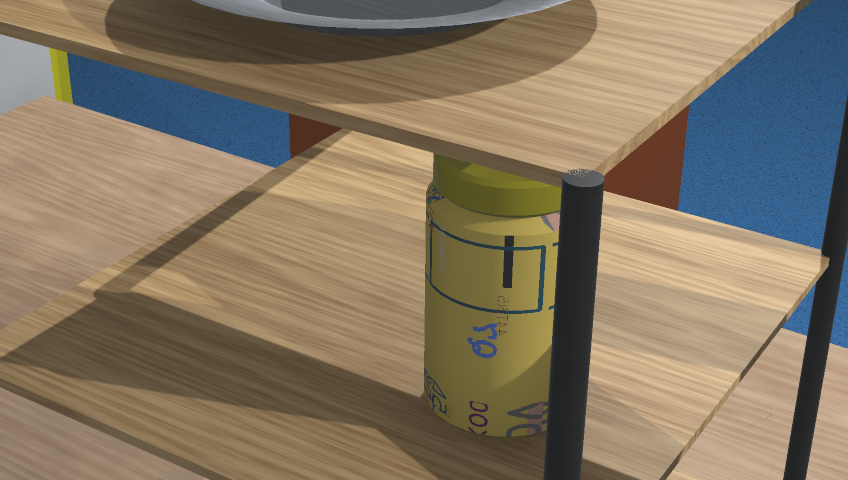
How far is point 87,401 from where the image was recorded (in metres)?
0.58

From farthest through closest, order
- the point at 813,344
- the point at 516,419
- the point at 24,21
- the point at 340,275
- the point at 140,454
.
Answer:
the point at 140,454 > the point at 813,344 > the point at 340,275 > the point at 516,419 > the point at 24,21

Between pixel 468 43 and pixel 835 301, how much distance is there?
314mm

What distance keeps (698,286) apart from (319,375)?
0.640 feet

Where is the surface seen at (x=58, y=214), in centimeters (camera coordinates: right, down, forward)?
(-29.1, -2.0, 110.4)

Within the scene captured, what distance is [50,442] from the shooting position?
33.16 inches

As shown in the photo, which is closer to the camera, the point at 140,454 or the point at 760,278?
the point at 760,278

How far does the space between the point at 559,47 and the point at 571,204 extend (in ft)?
0.36

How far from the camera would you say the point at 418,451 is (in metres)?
0.56

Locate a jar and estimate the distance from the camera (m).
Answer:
[489, 298], 0.525 m

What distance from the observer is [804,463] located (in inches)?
29.92

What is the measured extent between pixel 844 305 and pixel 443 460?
7.935 ft

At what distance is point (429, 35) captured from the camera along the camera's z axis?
0.49m

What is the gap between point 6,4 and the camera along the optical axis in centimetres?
51.9

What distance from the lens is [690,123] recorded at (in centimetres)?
361.4

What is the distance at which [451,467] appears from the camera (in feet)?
1.79

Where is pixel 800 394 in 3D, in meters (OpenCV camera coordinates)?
(0.201, 0.083, 0.742)

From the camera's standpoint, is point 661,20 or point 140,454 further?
point 140,454
